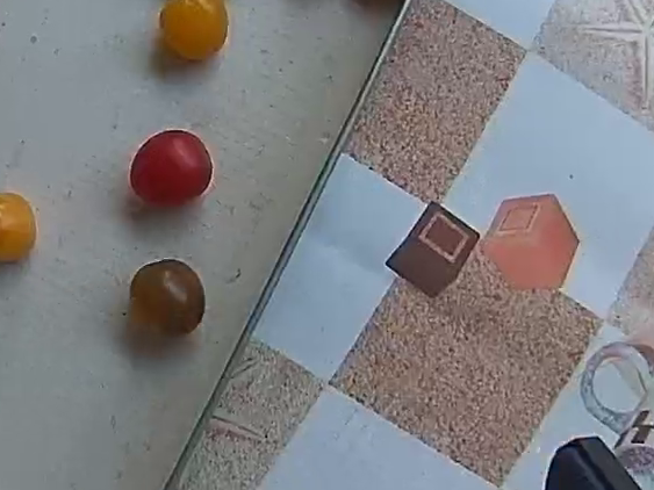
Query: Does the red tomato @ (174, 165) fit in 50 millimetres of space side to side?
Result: yes
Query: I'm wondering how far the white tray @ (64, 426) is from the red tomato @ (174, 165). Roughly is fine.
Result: Approximately 91 millimetres.
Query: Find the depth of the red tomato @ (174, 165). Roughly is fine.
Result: Roughly 206 millimetres.
